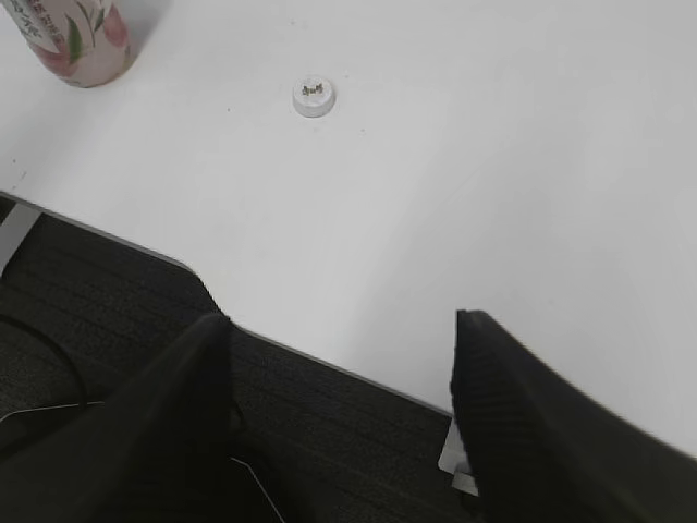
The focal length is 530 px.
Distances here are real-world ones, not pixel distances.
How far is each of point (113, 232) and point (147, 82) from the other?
0.120m

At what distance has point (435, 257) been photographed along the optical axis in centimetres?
35.1

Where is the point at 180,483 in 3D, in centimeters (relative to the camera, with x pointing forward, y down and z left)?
(8.6, 3.9, 2.7)

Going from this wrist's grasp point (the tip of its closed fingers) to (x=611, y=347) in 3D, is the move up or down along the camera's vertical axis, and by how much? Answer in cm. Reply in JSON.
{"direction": "down", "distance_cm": 3.9}

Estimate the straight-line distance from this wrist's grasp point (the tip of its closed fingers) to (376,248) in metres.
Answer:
0.233

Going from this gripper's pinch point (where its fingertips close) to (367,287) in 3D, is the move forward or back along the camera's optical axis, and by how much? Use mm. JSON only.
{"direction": "forward", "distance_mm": 222}

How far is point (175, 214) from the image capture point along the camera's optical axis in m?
0.361

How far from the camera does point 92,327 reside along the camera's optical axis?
101.4 centimetres

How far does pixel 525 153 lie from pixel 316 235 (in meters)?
0.159

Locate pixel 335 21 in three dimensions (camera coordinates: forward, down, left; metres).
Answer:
(0.419, -0.172, 0.012)

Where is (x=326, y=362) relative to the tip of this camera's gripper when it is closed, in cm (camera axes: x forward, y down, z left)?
(20.8, 4.9, 1.4)

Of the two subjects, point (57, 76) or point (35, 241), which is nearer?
point (57, 76)

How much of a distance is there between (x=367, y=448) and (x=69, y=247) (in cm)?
69.9

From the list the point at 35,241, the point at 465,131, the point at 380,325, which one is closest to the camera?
the point at 380,325

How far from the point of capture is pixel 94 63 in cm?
37.6

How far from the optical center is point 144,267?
1.057 metres

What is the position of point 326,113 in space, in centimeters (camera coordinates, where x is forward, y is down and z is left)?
(38.9, -9.3, 1.8)

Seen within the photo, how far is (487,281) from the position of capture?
345 mm

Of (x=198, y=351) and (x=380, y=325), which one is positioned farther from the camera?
(x=380, y=325)

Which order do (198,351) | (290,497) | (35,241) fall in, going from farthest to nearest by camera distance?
(35,241), (290,497), (198,351)

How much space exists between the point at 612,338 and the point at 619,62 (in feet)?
0.694

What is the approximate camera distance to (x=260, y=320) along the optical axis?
1.103ft

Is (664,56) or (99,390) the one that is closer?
(664,56)

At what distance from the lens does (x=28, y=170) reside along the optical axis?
372 millimetres

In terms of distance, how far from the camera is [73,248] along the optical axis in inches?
42.21

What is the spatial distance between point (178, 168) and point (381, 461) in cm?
72.5

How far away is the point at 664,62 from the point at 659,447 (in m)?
0.420
